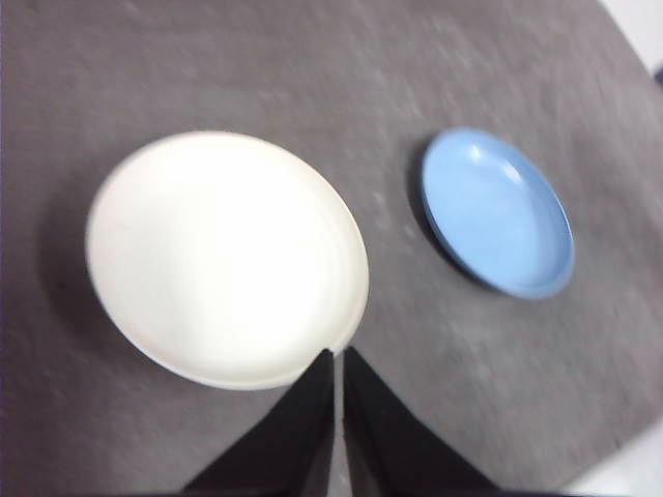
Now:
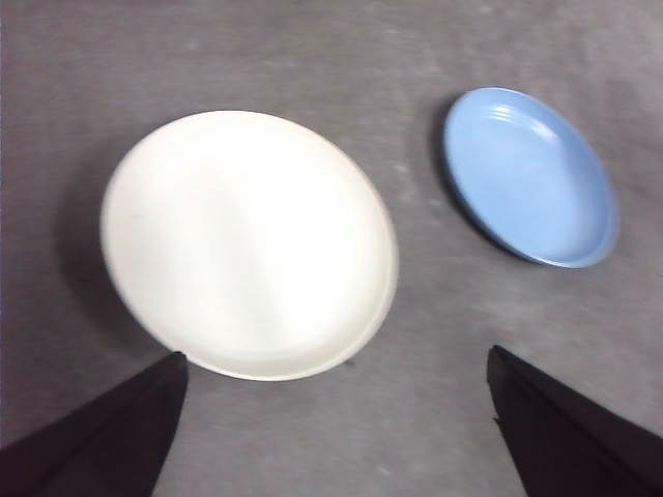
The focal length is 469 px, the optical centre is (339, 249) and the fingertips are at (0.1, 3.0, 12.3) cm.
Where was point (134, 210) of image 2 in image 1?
[120, 220]
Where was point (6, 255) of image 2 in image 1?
out of view
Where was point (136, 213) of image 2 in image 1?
[121, 223]
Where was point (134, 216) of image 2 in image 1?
[119, 226]
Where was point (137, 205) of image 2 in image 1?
[123, 216]
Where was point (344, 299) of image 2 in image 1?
[315, 315]
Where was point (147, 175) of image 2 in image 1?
[136, 188]
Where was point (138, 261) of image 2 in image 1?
[119, 268]
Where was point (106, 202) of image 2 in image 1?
[93, 211]
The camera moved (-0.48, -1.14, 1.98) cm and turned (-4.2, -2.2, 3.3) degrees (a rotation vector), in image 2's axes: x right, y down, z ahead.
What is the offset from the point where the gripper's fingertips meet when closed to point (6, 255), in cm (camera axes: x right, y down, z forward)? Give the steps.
Match in image 1: out of view, so can't triangulate
Depth by eye ≈ 28.6 cm
Right of the camera ≈ -20.1 cm
Down from the camera ≈ 0.4 cm
From the fingertips = (right, down, depth) - fingertips = (-20.1, 0.4, 28.6) - (0.1, 3.0, 12.3) = (-20.2, -2.6, 16.3) cm
Between the fingers? no
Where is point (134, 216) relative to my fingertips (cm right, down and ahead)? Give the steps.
Match in image 1: (119, 226)
Lens distortion: small, but the shift is too small to rely on once the turn is undone
Depth by eye ≈ 31.3 cm
Right of the camera = (x - centre x) · depth / focal length = (134 - 339) · 31.3 / 469 = -13.7 cm
Down from the camera = (y - centre y) · depth / focal length = (216 - 249) · 31.3 / 469 = -2.2 cm
From the fingertips = (right, down, depth) - fingertips = (-13.7, -2.2, 31.3) - (0.1, 3.0, 12.3) = (-13.8, -5.2, 19.0) cm
Between the fingers? no
